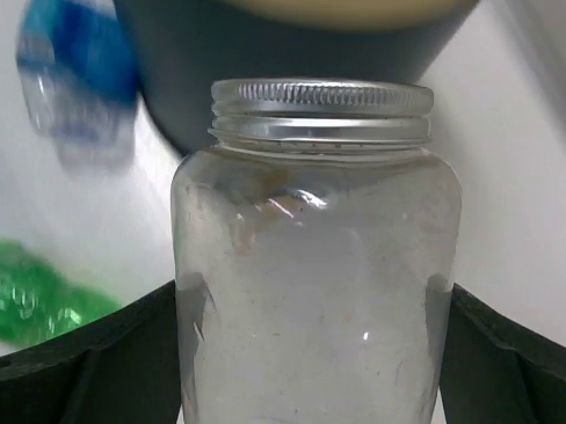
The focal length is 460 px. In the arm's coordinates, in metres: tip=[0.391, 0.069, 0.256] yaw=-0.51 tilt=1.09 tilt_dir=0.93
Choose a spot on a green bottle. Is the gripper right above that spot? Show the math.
Green bottle: pixel (11, 293)
Going straight down, the gripper lands at: (313, 285)
Offset right in the image: about -0.165 m
Offset up in the image: about 0.004 m
Image right, in the arm's axes = (cos(yaw), sin(yaw)) = (cos(-0.51), sin(-0.51)) = (0.873, -0.488)
Image up, in the arm's axes = (-sin(yaw), cos(yaw)) = (0.488, 0.873)
Move = offset right * image right + offset up * image up = -0.165 * (0.873, -0.488) + 0.004 * (0.488, 0.873) = (-0.142, 0.084) m
Target = tip + move = (0.391, 0.069) + (-0.142, 0.084) = (0.249, 0.153) m
Length of the move = sqrt((-0.142)^2 + 0.084^2) = 0.165 m
Lined up (within 0.02 m)? 0.165 >= 0.02, so no
